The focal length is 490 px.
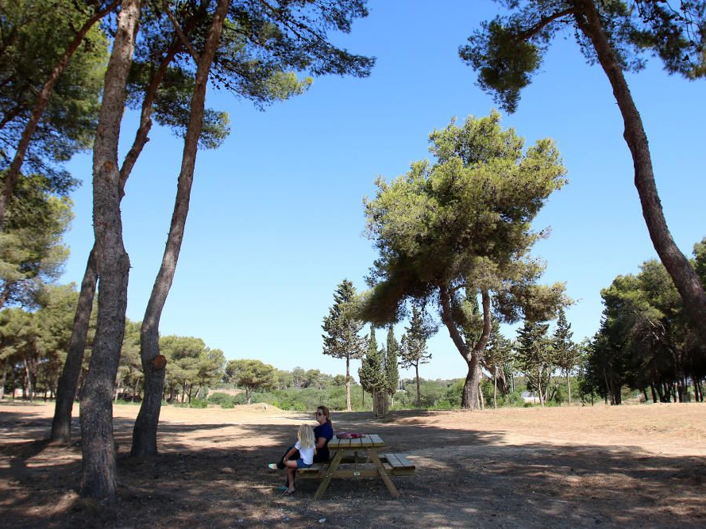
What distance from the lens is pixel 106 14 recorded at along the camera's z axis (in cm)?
920

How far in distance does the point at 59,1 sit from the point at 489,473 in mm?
11738

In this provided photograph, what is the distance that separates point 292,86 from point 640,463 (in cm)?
954

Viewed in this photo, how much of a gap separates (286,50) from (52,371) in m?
37.4

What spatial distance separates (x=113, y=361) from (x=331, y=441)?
7.99 feet

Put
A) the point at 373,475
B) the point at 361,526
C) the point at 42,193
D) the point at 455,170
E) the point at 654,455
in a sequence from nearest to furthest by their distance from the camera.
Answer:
1. the point at 361,526
2. the point at 373,475
3. the point at 654,455
4. the point at 42,193
5. the point at 455,170

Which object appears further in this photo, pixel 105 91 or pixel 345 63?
pixel 345 63

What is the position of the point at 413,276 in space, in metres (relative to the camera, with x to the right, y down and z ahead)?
(2.45, 0.48, 19.57)

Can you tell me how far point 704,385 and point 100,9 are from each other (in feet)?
208

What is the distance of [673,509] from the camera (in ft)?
14.3

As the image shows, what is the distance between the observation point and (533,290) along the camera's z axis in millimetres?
19193

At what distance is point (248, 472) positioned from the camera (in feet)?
21.1

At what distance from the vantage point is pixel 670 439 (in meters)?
9.11

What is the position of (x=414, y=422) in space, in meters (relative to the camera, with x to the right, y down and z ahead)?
(1.98, 5.09, 15.62)

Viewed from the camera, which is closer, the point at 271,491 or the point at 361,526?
the point at 361,526

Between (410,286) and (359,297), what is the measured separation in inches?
103

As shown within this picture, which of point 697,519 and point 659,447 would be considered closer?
point 697,519

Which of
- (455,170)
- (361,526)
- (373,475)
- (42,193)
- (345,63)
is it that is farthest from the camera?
(455,170)

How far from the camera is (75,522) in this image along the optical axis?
389 cm

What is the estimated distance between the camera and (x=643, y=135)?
256 inches

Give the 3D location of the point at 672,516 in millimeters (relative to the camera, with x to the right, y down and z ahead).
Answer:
(2779, 2197, 4146)

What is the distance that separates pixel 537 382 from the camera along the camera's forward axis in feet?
142

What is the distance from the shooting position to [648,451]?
7466 millimetres
